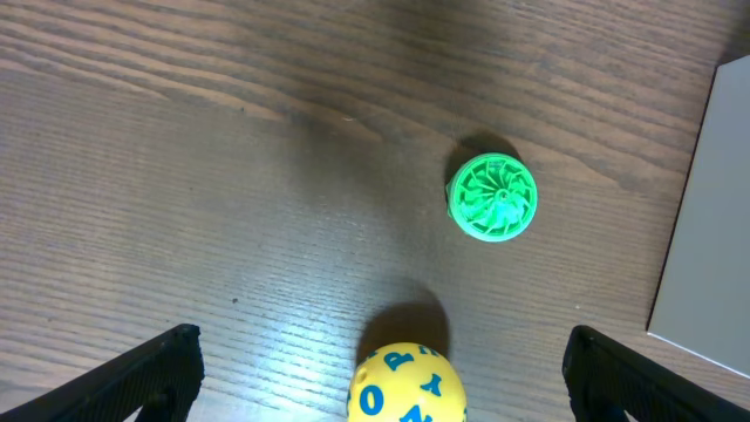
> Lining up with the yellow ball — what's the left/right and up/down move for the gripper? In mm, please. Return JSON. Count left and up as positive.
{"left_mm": -14, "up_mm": -89}
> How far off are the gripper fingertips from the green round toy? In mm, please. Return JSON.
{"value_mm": 149}
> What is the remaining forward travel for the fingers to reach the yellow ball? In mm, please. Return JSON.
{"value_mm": 60}
